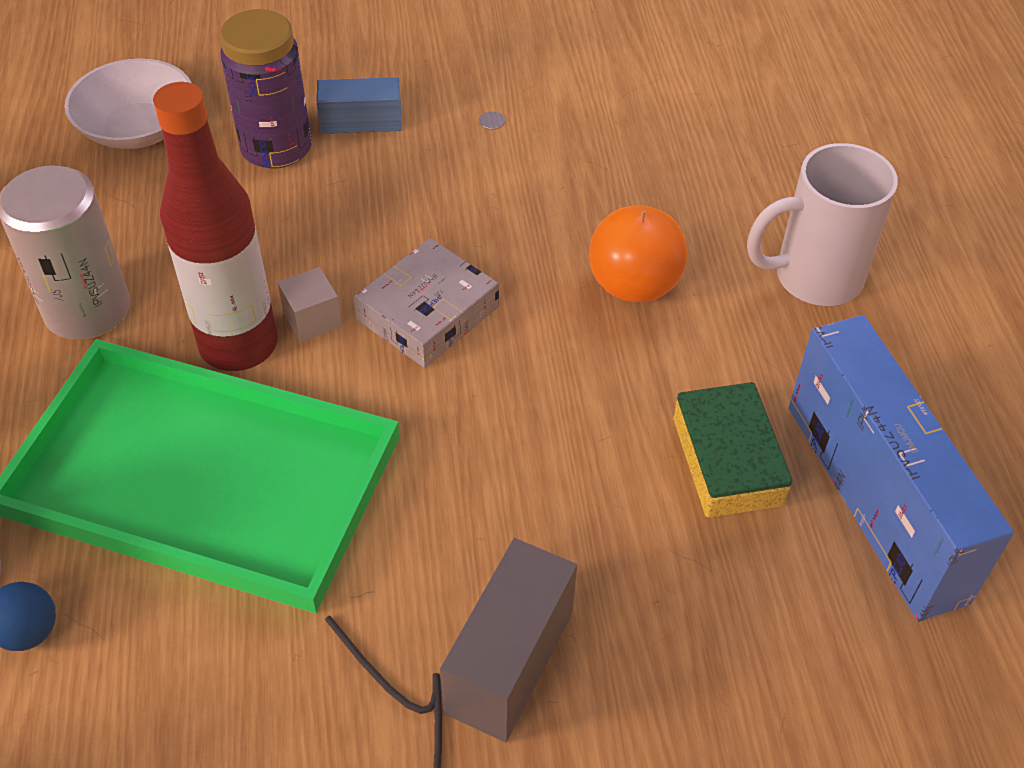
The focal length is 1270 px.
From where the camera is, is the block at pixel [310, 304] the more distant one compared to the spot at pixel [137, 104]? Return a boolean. false
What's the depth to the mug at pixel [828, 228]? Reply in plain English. Somewhere near 92.7 cm.
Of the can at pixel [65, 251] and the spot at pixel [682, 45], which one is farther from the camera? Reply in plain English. Farther: the spot at pixel [682, 45]
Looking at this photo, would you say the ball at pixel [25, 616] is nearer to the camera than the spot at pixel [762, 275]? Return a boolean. true
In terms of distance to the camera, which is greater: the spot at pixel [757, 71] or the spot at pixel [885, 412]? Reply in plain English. The more distant is the spot at pixel [757, 71].
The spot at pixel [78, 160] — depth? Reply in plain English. The camera is 108.4 cm from the spot at pixel [78, 160].
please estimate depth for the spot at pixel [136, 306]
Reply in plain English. Depth: 98.1 cm.
